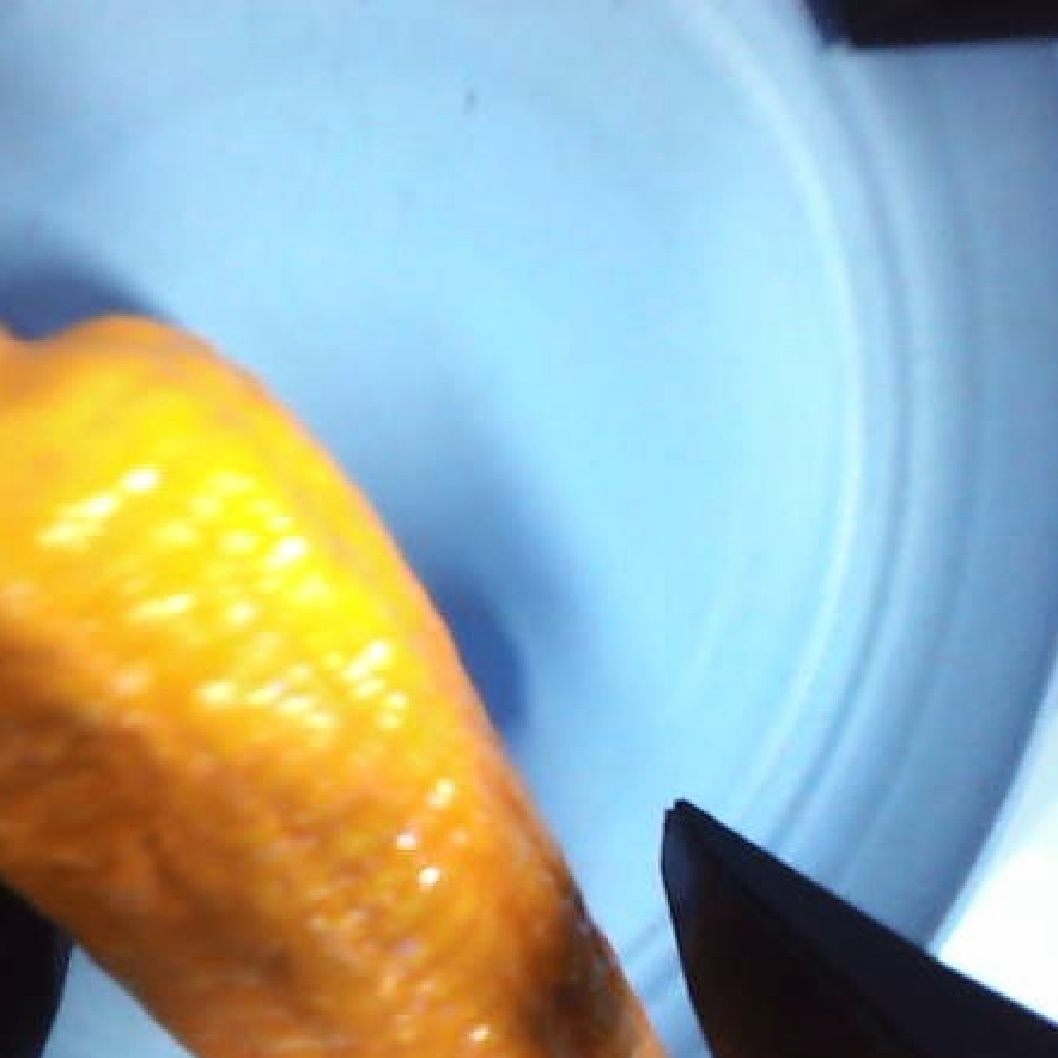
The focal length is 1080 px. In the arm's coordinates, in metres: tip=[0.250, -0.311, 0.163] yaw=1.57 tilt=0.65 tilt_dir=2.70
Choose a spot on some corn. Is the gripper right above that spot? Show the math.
Corn: pixel (190, 719)
Going straight down, the gripper lands at: (385, 837)
Gap right in the picture: about -0.027 m
Gap up in the picture: about 0.009 m
Picture right, in the arm's axes = (cos(yaw), sin(yaw)) = (cos(1.57), sin(1.57)) = (0.001, 1.000)
Picture up, in the arm's axes = (-sin(yaw), cos(yaw)) = (-1.000, 0.001)
Move = gap right * picture right + gap up * picture up = -0.027 * (0.001, 1.000) + 0.009 * (-1.000, 0.001) = (-0.009, -0.027) m
Target = tip + move = (0.250, -0.311) + (-0.009, -0.027) = (0.241, -0.338) m
Distance to move = sqrt((-0.009)^2 + (-0.027)^2) = 0.028 m
Lined up (within 0.02 m)? 0.028 >= 0.02, so no
